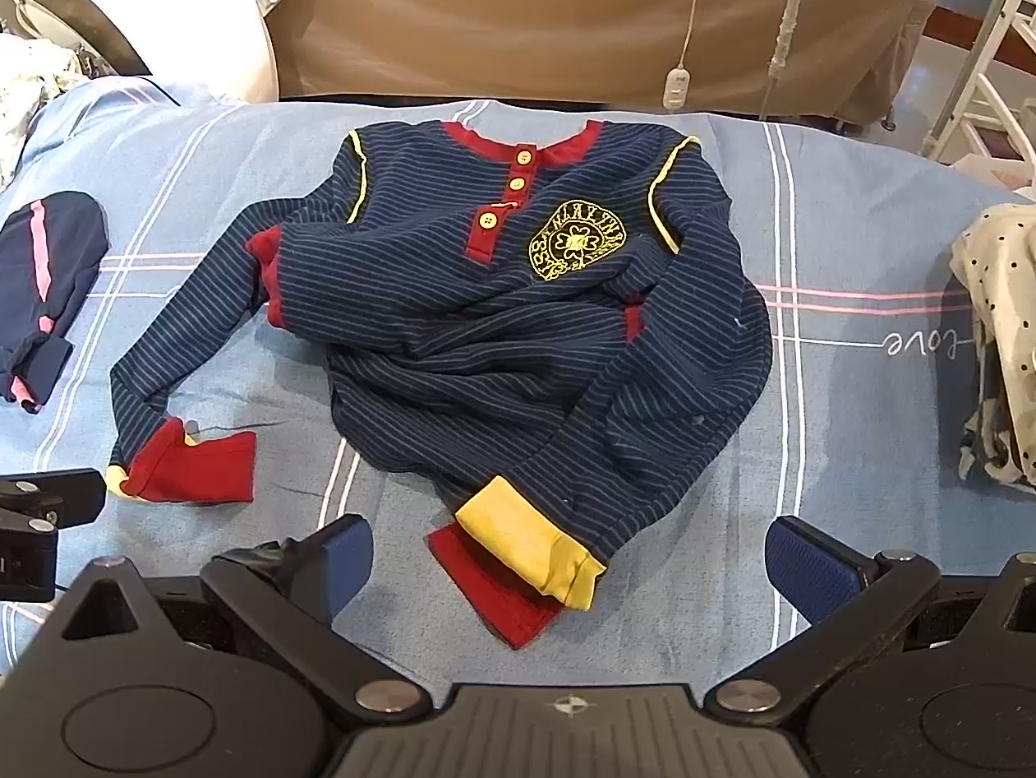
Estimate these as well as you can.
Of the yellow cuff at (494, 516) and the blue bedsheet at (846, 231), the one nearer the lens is the yellow cuff.
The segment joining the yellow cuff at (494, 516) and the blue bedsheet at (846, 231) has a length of 36 cm.
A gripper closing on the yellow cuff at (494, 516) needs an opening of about 3 cm.
